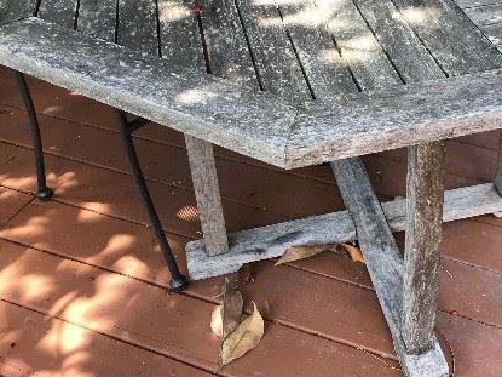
Which of the weathered teak tabletop near (362, 35) and the curved metal chair leg near (148, 201) is the camera farther from?
the curved metal chair leg
Which of the surface at (99, 262) and the surface at (17, 12) is the camera farther from?
the surface at (99, 262)
Which of the surface at (74, 290) and the surface at (192, 64) is the camera farther from?
the surface at (74, 290)
Can you estimate how far the weathered teak tabletop near (362, 35) is from the table trestle base near (346, 227)?
2.3 feet
